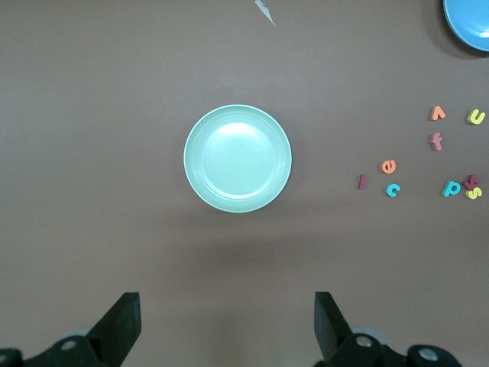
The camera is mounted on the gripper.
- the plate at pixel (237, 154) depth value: 55.6 centimetres
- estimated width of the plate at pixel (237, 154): 19.5 centimetres
